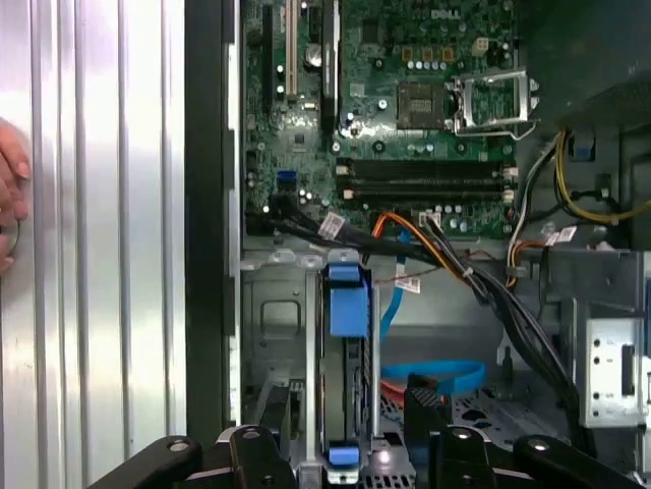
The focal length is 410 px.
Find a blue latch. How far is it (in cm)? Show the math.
Pixel: (349, 301)
Edge pixels: (348, 263), (349, 336)
Apparent span = √((349 - 348)² + (336 - 263)²) = 73 px
Physical span ≈ 4.0 cm
Distance = focal length · physical span / apparent span = 410 · 4.0 / 73 = 22.5 cm
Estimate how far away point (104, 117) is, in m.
0.374
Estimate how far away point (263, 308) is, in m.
0.374
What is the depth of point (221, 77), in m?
0.204
